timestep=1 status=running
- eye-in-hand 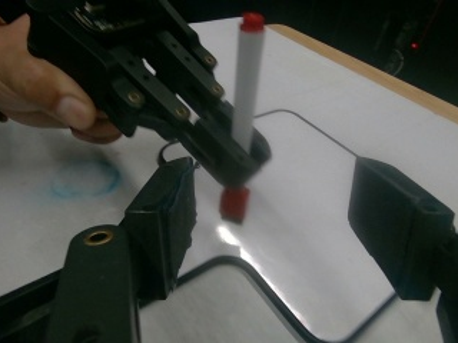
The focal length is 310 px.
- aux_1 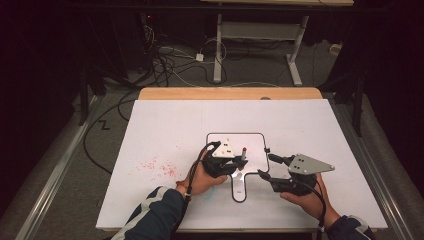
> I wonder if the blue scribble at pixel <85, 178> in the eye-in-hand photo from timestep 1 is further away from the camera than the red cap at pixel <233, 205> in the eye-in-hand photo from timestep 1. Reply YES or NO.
YES
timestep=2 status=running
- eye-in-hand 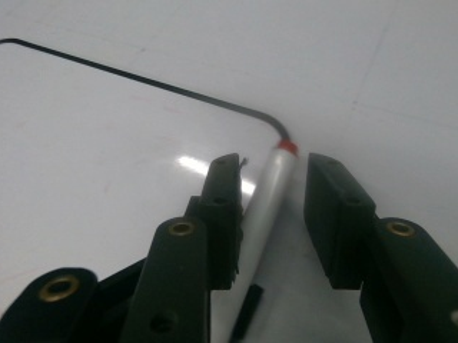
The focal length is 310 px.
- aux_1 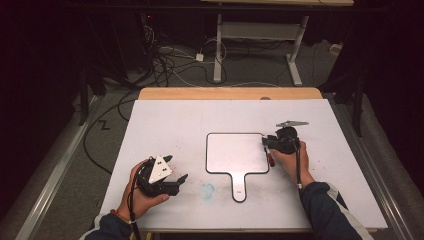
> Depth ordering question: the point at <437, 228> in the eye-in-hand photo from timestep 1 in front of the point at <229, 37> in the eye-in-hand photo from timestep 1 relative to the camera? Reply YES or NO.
YES
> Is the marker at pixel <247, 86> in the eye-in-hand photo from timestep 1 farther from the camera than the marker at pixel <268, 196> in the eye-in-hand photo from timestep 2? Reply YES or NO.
YES
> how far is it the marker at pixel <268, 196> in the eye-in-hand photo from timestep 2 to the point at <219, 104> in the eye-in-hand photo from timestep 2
about 55 millimeters
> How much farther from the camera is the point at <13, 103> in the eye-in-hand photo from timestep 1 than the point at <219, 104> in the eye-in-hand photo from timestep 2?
44 millimeters
